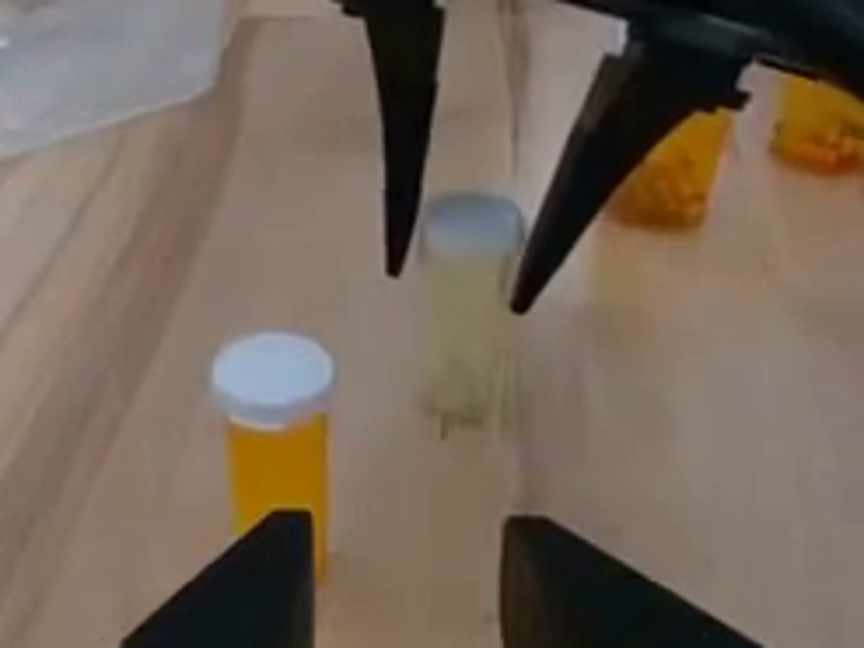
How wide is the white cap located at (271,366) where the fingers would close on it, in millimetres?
Best guess: 27 millimetres.
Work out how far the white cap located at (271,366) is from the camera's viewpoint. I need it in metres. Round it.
Depth: 0.25 metres.
